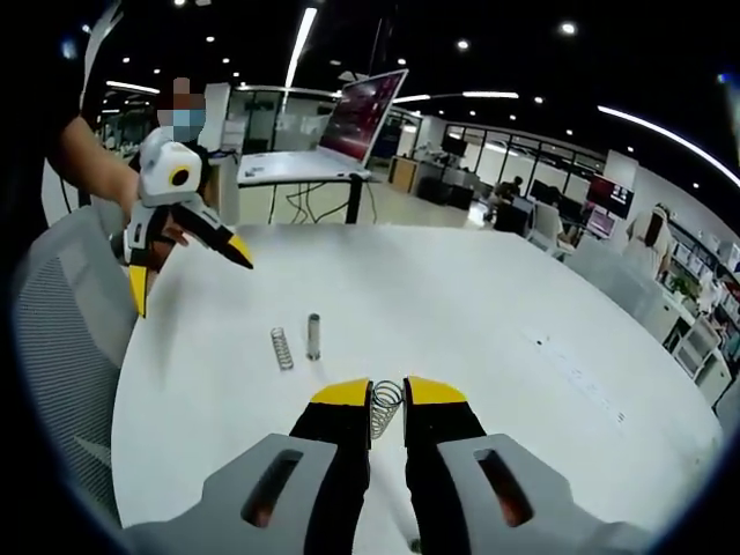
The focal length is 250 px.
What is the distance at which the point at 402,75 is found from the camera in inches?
14.39

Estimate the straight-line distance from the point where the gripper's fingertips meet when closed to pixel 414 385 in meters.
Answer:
0.030

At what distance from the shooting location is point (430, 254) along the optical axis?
563 millimetres

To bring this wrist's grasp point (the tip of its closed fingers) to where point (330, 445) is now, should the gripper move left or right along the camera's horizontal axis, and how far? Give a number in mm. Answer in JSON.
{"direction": "left", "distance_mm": 18}

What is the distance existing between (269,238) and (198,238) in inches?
9.37

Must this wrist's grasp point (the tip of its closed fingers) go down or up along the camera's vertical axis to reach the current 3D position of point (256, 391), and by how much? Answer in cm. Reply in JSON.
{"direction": "down", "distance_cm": 5.3}

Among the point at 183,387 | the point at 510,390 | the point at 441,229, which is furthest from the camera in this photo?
the point at 441,229

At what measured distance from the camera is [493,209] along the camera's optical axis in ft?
15.323

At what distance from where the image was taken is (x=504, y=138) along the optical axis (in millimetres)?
4925

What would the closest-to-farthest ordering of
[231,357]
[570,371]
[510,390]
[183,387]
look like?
[183,387], [231,357], [510,390], [570,371]

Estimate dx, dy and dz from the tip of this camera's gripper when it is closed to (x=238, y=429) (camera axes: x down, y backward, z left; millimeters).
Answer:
(75, -32, 127)

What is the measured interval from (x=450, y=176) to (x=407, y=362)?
5411mm

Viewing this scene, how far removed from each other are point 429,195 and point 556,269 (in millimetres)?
4651

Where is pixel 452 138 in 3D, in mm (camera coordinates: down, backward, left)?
(-2799, -4358, -1513)

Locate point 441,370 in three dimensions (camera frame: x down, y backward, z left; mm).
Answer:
(115, -269, -73)

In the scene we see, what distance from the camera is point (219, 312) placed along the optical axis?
273 millimetres

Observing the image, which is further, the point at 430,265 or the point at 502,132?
the point at 502,132

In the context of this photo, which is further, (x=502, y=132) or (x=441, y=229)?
(x=502, y=132)

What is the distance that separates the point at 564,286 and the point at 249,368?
788mm

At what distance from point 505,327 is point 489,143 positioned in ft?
21.408

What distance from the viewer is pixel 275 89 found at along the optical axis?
160.92 inches

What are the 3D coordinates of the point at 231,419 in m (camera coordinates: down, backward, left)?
(0.131, -0.164, 0.133)

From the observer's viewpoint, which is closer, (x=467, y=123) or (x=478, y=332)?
(x=478, y=332)

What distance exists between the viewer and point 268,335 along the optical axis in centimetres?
26.5

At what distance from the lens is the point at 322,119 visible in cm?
473.7

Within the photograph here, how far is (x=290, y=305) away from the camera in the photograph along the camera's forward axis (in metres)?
0.320

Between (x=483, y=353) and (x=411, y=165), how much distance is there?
5192 millimetres
